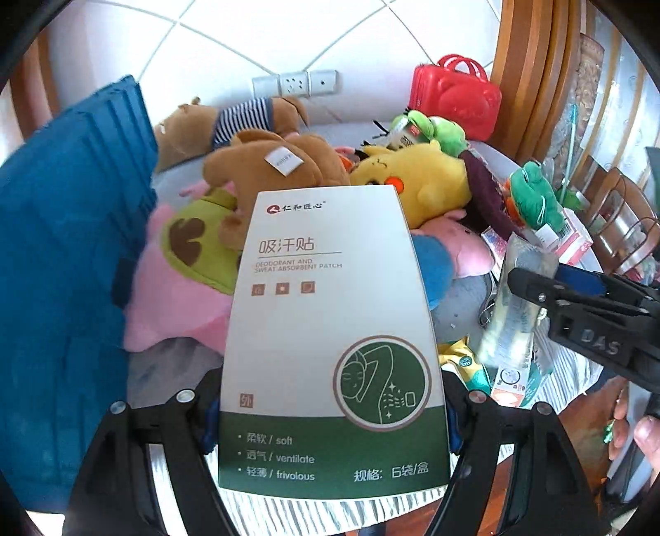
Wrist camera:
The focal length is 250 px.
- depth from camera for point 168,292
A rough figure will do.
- 0.23 metres
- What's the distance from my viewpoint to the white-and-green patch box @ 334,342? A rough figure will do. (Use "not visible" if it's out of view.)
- 0.08 metres
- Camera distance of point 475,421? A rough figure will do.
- 0.06 metres
